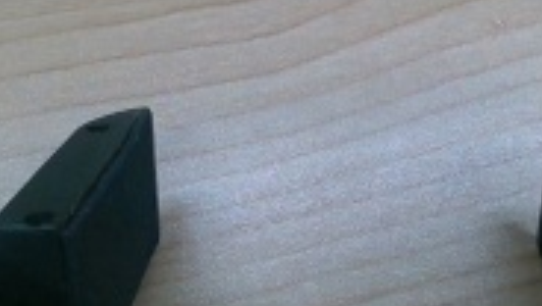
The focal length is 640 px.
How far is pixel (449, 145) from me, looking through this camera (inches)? 4.8 inches
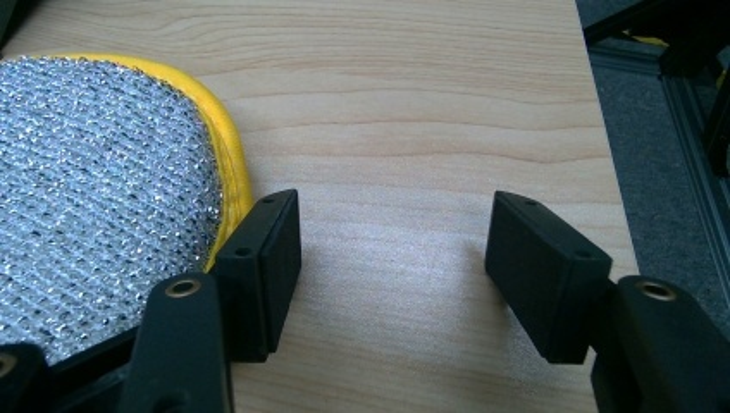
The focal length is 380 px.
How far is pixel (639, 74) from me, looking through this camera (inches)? 41.3 inches
